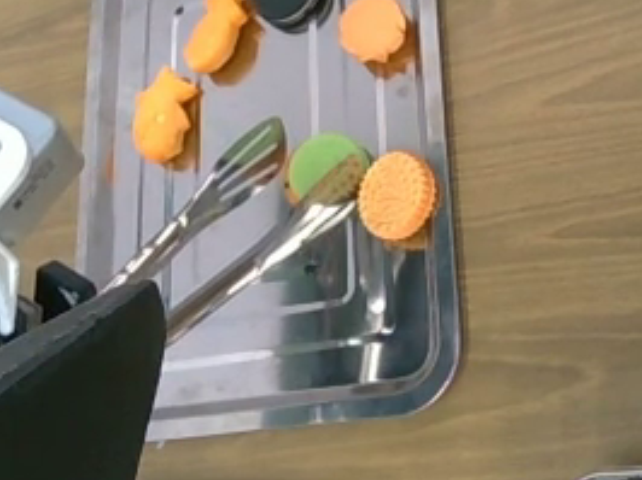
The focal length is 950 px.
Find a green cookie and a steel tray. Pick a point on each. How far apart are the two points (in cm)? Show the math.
Green cookie: at (329, 160), depth ≈ 54.0 cm
Steel tray: at (295, 350), depth ≈ 53.2 cm
Difference in the image plane ≈ 10.9 cm
Depth difference = 54.0 − 53.2 = 0.8 cm
Total distance = √(difference in the image plane² + depth difference²) = √(10.9² + 0.8²) = 10.9 cm
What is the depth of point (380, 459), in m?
0.494
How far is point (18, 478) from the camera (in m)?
0.097
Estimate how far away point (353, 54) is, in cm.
55.1
